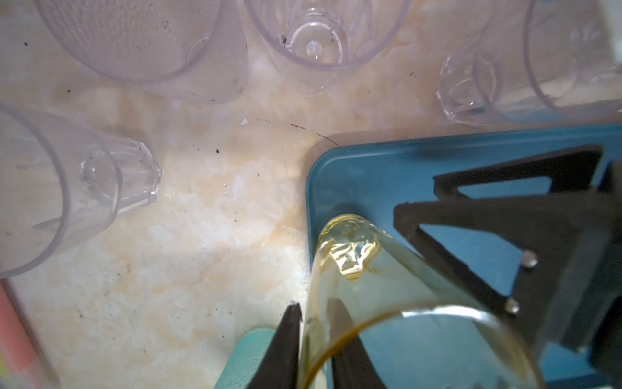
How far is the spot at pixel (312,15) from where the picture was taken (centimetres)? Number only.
17.6
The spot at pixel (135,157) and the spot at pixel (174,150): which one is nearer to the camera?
spot at pixel (135,157)
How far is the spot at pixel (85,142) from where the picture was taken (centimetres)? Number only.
12.4
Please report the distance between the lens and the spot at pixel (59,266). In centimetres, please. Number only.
19.8
